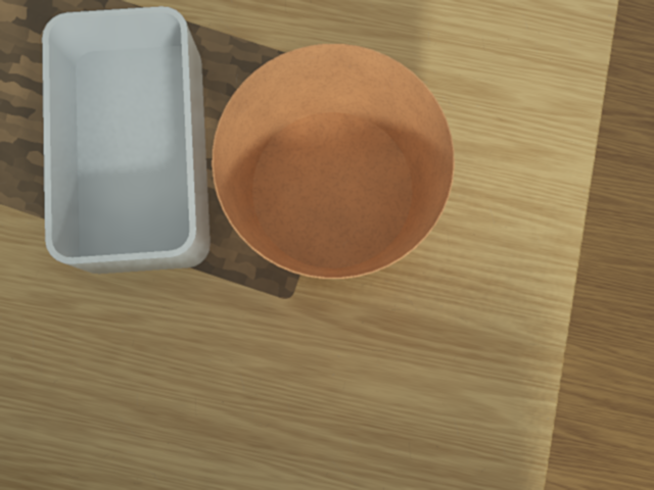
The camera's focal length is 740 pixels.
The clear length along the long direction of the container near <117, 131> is 0.272 metres.
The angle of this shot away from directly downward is 9°.
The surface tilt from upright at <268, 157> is 89°.
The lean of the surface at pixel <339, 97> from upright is 11°.
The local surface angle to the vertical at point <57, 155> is 0°.
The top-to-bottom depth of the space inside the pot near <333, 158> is 0.140 metres.
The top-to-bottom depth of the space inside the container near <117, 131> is 0.090 metres.
